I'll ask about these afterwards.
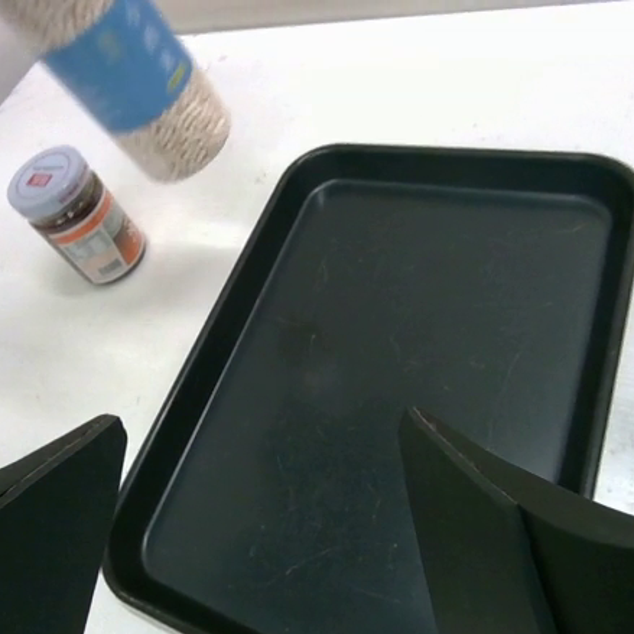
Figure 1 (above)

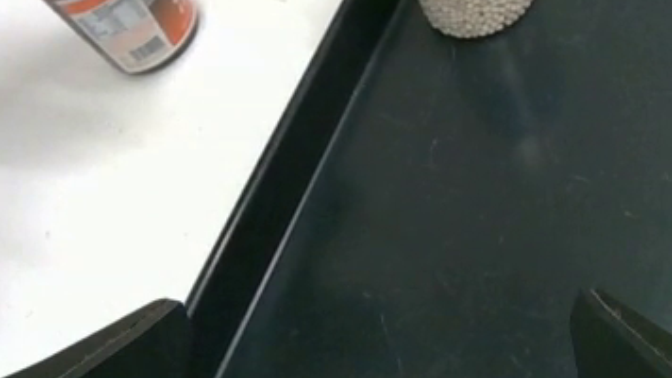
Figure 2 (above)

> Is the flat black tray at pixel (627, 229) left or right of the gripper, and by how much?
Right: 0.093 m
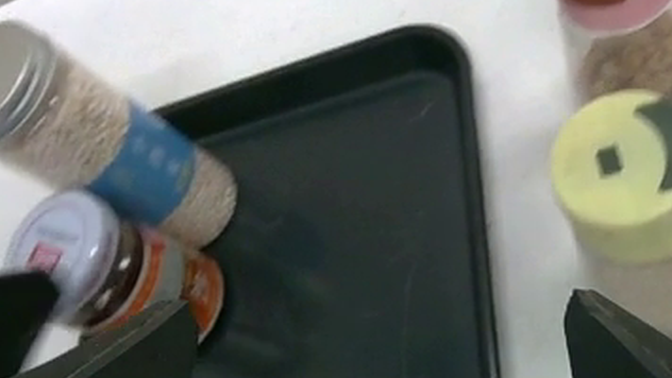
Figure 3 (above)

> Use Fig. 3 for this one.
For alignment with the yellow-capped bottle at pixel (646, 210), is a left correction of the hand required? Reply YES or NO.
NO
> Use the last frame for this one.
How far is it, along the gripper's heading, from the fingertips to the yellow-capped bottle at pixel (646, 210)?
Around 0.060 m
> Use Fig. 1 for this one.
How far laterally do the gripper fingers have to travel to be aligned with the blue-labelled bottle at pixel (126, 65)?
Left: 0.062 m
